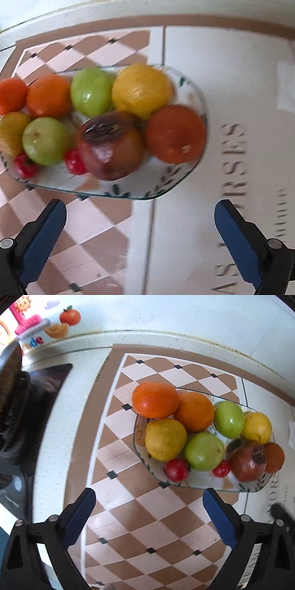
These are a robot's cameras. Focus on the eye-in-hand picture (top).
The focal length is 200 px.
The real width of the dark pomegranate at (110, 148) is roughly 5.9cm.
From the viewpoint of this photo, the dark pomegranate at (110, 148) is 16.5cm away.
